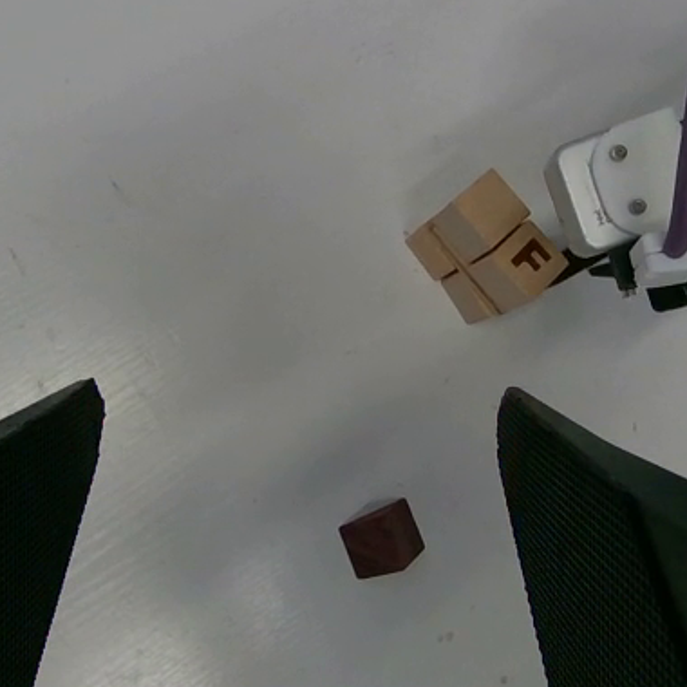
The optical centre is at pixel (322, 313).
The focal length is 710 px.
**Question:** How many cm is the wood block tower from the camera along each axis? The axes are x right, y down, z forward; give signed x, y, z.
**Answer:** (7.8, -3.2, 34.2)

